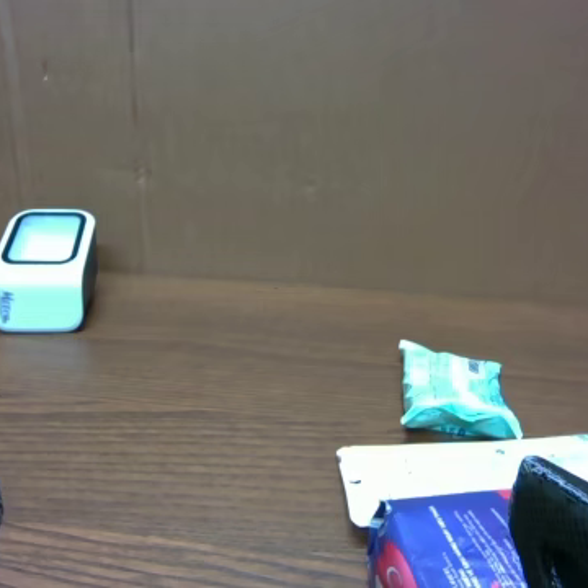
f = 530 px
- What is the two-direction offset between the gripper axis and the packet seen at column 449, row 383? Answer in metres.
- 0.155 m right, 0.168 m down
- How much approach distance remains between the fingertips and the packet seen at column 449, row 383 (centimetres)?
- 28.0 cm
